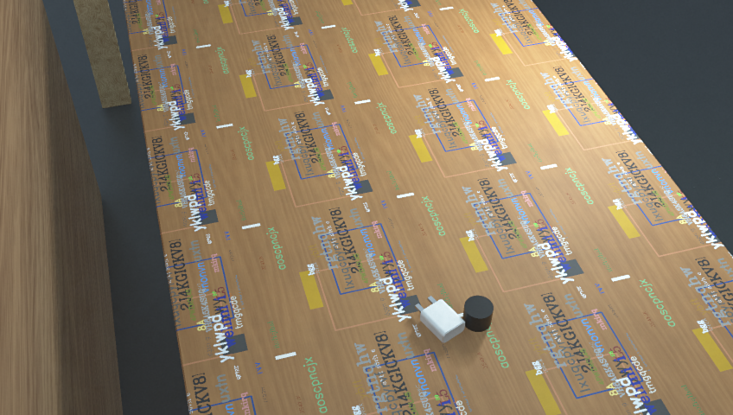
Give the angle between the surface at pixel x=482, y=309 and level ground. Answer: 0 degrees.
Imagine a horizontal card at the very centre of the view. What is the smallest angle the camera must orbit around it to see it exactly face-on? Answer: 45 degrees.
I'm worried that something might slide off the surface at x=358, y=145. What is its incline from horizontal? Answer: 0 degrees.
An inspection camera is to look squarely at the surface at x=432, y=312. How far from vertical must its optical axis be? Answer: 1 degree.
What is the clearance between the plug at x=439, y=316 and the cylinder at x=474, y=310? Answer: 5 millimetres.
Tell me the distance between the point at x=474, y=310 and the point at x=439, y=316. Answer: 46 millimetres.
